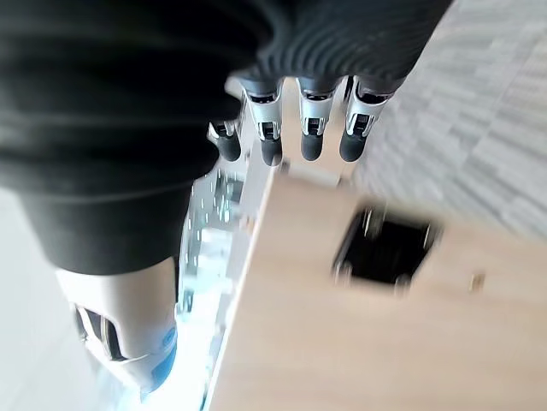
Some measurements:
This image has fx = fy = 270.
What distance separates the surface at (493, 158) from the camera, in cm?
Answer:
about 91.8 cm
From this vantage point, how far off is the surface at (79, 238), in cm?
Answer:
about 6.1 cm
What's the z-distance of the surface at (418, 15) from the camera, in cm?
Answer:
about 6.2 cm
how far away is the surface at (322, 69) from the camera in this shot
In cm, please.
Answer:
about 7.5 cm
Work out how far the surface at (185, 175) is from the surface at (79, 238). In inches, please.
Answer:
about 1.1 in
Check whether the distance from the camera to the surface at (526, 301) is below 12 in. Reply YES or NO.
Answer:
YES
